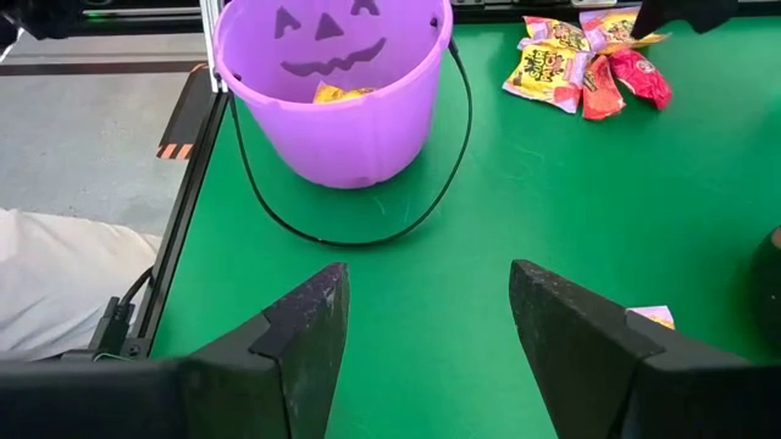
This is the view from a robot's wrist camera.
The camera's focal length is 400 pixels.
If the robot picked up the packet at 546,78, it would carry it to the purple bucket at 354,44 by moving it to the left in the frame.
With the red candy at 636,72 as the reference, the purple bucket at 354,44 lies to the left in the picture.
